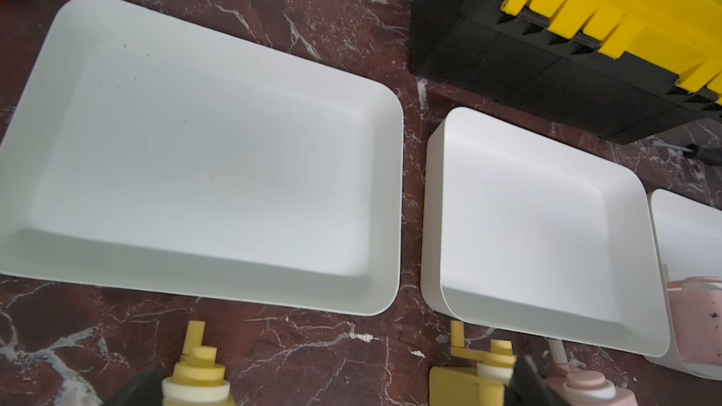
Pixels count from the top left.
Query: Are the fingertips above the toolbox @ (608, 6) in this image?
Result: no
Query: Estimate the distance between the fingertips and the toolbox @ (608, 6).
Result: 0.32 m
